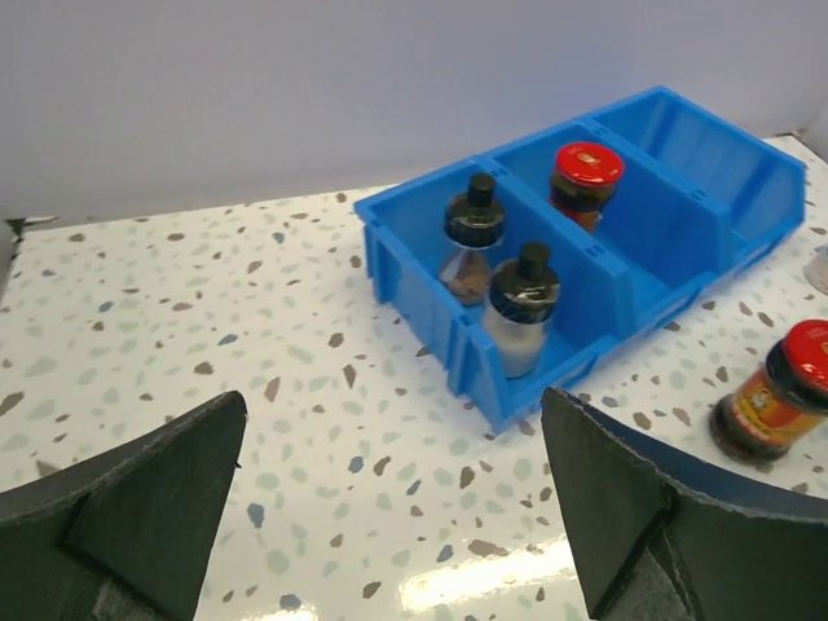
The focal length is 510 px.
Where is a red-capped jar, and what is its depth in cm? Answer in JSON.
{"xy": [588, 174], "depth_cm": 47.8}
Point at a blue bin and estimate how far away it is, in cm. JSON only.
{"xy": [708, 199], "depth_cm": 50.5}
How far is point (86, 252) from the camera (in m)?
0.583
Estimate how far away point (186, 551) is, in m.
0.109
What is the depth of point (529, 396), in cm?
42.2
